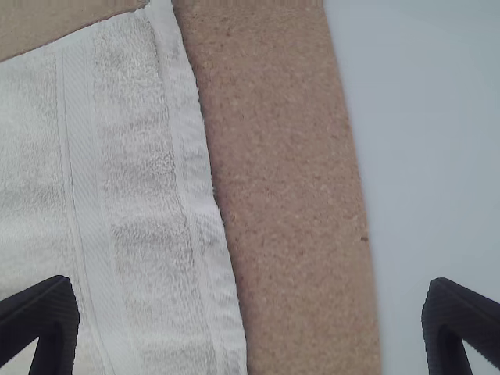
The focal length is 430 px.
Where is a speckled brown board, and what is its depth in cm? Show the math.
Location: (282, 148)
Edges: (217, 201), (357, 172)
Span in the image = √((357 − 217)² + (201 − 172)²) = 143 px
True span ≈ 7.5 cm
Depth = focal length × true span ÷ span in the image = 430 × 7.5 ÷ 143 = 22.6 cm
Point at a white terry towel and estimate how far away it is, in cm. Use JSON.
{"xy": [108, 207], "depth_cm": 23.2}
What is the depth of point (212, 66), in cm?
23.3
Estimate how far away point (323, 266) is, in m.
0.220
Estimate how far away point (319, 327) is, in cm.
21.7
